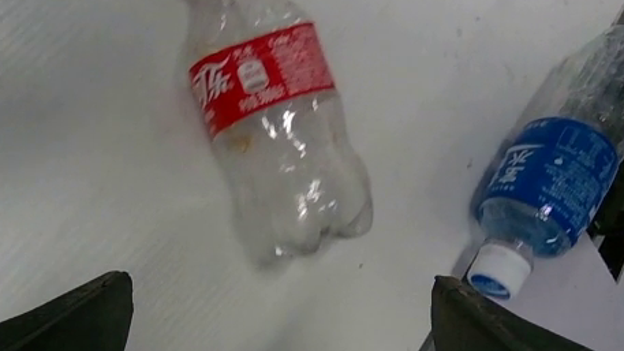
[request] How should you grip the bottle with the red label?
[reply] Gently around its middle, to avoid crushing it
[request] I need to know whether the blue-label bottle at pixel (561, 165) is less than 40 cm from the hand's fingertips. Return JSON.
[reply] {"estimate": true}
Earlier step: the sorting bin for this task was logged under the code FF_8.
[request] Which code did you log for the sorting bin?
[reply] FF_8
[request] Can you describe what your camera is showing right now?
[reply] Two clear plastic bottles, one with a red label and one with a blue label, lie on a pale surface with dark gripper fingertips in the lower corners.
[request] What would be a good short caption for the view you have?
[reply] Plastic bottles below a gripper
